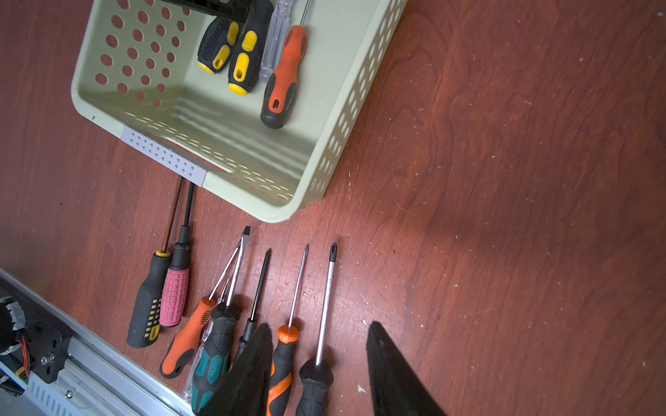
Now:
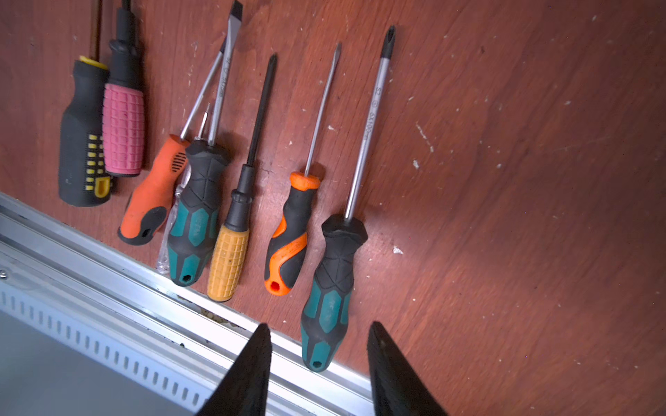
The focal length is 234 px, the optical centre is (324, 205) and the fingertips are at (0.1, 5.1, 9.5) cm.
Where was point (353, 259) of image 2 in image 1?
[327, 395]
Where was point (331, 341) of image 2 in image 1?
out of view
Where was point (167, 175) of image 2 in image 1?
[197, 326]
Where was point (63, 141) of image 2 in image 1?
[137, 304]
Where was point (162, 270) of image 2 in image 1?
[186, 397]
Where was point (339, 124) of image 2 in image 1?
[311, 291]
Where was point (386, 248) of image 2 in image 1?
[352, 386]
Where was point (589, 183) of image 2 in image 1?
[489, 342]
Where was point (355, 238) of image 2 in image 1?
[320, 385]
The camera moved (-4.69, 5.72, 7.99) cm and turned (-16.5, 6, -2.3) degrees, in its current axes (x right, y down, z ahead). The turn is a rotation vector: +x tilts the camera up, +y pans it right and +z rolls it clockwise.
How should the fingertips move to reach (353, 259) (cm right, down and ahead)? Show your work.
Match in image 1: (327, 395)
Lens distortion: small
Corrected for the turn = (327, 395) rotated by (16.5, -6, 2.3) degrees = (299, 302)
Disparity in x = 299 - 353 = -54 px
Pixels from centre = 299 - 324 = -25 px
Depth = (focal length * move right - pixels from centre * move ahead) / disparity = (234 * (-4.69) - (-25) * 7.99) / (-54) = (-1097.46 - (-199.75)) / (-54) = -897.71 / (-54) = 16.6 cm
Right of the camera ≈ 2.1 cm
Down from the camera ≈ 3.6 cm
From the fingertips = (right, down, depth) - fingertips = (2.1, 3.6, 16.6) - (0.1, 5.1, 9.5) = (2.0, -1.5, 7.1) cm
Would closing now pinch that exact spot? no
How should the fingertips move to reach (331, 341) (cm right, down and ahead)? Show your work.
Match in image 1: out of view, so can't triangulate
Depth ≈ 15.2 cm
Right of the camera ≈ 0.5 cm
Down from the camera ≈ 8.3 cm
From the fingertips = (right, down, depth) - fingertips = (0.5, 8.3, 15.2) - (0.1, 5.1, 9.5) = (0.4, 3.2, 5.7) cm
Would closing now pinch that exact spot? no
